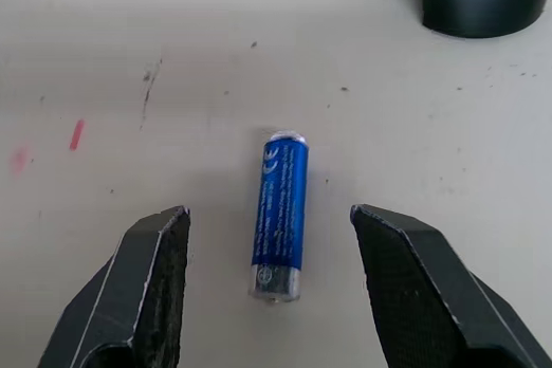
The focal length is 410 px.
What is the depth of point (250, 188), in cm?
13.3
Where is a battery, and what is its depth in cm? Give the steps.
Position in the image: (279, 215)
Edge pixels: (273, 299), (289, 133)
Size in pixels = √((289 - 273)² + (299 - 133)²) = 167 px
Physical size ≈ 4.9 cm
Depth = focal length × physical size / size in pixels = 410 × 4.9 / 167 = 12.0 cm
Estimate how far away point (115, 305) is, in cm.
6.1
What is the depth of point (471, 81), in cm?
14.7
